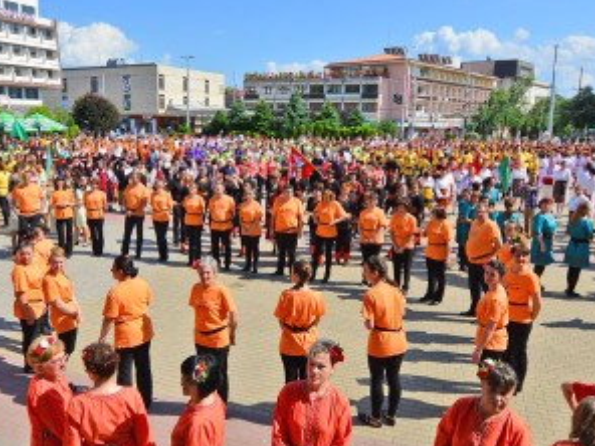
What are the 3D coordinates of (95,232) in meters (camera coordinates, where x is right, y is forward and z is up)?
(-4.73, 13.87, -0.22)

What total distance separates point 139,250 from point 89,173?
25.7 feet

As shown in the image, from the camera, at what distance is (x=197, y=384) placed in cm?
358

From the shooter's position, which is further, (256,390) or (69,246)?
(69,246)

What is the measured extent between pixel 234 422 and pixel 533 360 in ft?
14.8

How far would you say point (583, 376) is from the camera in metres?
8.16

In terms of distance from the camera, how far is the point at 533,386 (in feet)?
25.6

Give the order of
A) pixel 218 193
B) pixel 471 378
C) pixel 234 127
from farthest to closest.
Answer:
pixel 234 127 → pixel 218 193 → pixel 471 378

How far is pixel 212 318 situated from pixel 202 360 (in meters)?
2.61

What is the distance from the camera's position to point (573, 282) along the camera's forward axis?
11806 mm

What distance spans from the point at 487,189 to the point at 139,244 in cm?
904

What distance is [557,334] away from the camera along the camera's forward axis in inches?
386

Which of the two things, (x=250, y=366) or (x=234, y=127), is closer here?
(x=250, y=366)

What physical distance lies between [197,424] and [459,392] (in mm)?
4766

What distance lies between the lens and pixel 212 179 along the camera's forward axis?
642 inches

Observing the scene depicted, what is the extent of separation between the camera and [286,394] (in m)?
3.97

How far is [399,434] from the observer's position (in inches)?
252

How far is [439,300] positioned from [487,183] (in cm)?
656

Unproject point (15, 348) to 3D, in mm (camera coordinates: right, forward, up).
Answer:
(-4078, 8455, -1814)

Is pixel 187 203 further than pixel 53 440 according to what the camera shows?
Yes

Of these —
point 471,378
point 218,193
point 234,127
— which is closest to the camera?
point 471,378

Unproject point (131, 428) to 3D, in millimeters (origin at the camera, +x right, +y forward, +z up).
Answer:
(-1085, 3868, -1341)

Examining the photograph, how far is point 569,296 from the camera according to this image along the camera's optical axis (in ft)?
39.2
